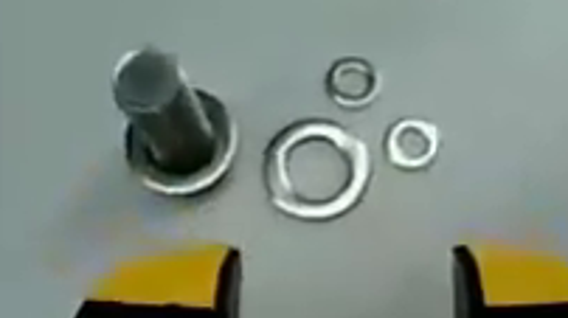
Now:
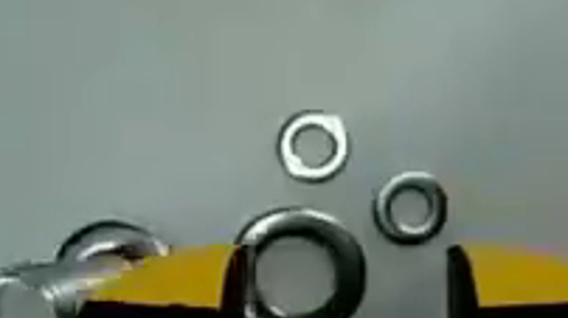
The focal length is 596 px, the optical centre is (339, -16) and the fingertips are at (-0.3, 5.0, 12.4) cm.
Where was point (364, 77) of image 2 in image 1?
[399, 52]
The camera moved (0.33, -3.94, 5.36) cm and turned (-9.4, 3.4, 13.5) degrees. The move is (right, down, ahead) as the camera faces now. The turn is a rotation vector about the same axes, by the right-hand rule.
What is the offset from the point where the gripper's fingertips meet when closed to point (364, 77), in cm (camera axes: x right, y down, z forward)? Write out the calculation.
In image 1: (399, 52)
Lens distortion: small
With the camera's turn undone = (399, 52) rotated by (9.4, -3.4, -13.5) degrees = (366, -57)
Disparity in y = -57 - 77 = -134 px
Pixels from centre = -57 - (-16) = -41 px
Depth = (focal length · move down - pixels from centre · move ahead) / disparity = (596 · (-3.94) - (-41) · 5.36) / (-134) = (-2348.24 - (-219.76)) / (-134) = -2128.48 / (-134) = 15.9 cm
Right of the camera = (x - centre x) · depth / focal length = (364 - 339) · 15.9 / 596 = 0.7 cm
Down from the camera = (y - centre y) · depth / focal length = (77 - (-16)) · 15.9 / 596 = 2.5 cm
Offset = (right, down, depth) - fingertips = (0.7, 2.5, 15.9) - (-0.3, 5.0, 12.4) = (1.0, -2.5, 3.5) cm
If I closed now, would that point be between the fingertips? no
